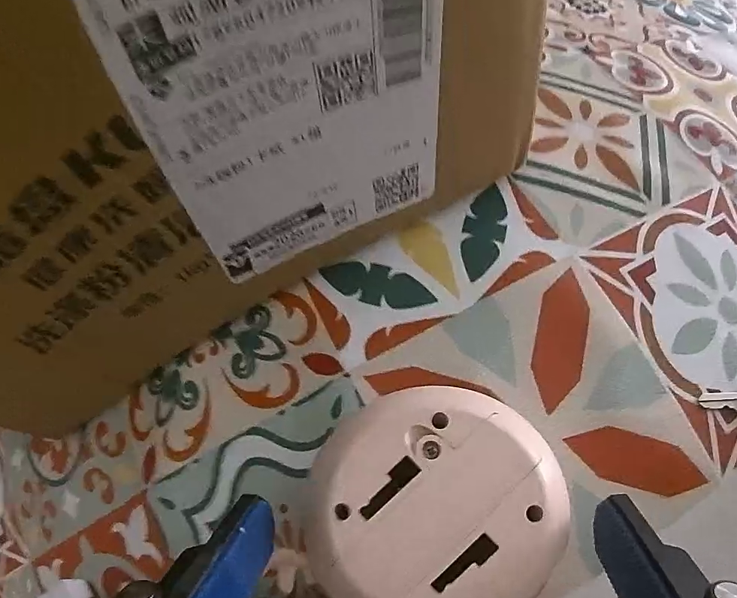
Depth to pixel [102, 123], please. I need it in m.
0.083m.
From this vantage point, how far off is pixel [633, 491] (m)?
0.121m.
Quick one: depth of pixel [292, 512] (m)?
0.141m.
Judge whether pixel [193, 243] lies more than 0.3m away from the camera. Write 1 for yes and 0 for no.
0
